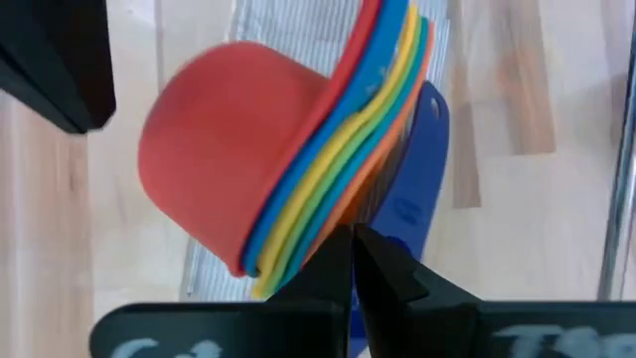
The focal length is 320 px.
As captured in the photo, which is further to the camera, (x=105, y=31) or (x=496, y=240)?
(x=496, y=240)

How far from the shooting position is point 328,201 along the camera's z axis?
0.313 ft

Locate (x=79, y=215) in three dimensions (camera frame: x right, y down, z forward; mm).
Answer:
(-140, 19, 183)

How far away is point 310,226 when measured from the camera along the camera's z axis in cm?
9.6

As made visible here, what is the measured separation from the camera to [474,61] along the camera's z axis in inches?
7.01

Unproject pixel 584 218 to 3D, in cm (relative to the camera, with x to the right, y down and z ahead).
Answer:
(14.2, 1.9, 17.1)

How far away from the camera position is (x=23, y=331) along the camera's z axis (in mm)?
181

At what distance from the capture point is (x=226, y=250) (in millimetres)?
100

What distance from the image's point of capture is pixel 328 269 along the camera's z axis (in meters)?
0.072

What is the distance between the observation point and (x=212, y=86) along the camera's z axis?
0.319 feet

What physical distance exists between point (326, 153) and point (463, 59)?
5.20 inches

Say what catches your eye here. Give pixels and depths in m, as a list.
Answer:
- nested cups [297,158]: 0.090 m

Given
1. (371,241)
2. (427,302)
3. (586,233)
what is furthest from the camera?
(586,233)

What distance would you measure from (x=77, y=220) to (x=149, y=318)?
0.629ft

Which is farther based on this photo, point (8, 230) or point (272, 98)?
point (8, 230)

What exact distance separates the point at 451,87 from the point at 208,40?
0.142 metres

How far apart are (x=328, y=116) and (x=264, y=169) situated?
0.92 inches

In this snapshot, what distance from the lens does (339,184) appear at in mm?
95
